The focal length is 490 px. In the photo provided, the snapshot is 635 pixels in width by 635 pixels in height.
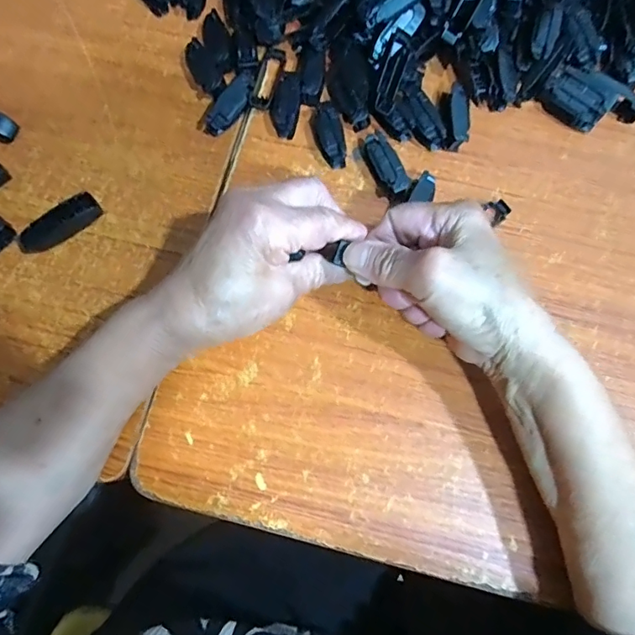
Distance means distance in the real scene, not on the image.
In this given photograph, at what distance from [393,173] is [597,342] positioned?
0.180 metres

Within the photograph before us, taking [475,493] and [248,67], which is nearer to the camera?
[475,493]

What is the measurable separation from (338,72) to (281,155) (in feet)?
0.254

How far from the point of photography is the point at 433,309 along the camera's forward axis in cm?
25.5

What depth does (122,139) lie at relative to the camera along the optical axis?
0.363 metres

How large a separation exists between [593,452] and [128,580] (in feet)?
1.820

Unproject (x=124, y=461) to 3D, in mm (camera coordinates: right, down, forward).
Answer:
(-121, 90, 310)

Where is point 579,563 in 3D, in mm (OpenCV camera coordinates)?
(137, 128, 259)

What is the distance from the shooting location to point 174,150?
1.200 ft

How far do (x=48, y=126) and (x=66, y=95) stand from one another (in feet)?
0.091

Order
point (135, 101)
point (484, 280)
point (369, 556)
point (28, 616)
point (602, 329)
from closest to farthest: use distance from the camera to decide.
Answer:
1. point (484, 280)
2. point (369, 556)
3. point (602, 329)
4. point (135, 101)
5. point (28, 616)

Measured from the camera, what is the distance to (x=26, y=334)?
1.074ft

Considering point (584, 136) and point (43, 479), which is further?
point (584, 136)

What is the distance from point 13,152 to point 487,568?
1.426ft

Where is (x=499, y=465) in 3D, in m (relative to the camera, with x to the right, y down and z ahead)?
(0.115, 0.093, 0.312)

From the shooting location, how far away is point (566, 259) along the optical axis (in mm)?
349

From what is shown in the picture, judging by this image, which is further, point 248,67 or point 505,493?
point 248,67

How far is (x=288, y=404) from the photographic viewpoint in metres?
0.319

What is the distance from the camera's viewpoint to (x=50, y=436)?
26.5 cm

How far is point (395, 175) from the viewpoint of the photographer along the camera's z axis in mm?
345

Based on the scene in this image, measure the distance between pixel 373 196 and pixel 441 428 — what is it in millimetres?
169

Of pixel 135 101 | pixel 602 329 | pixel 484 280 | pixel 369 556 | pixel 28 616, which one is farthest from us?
pixel 28 616

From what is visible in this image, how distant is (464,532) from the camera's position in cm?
30.2
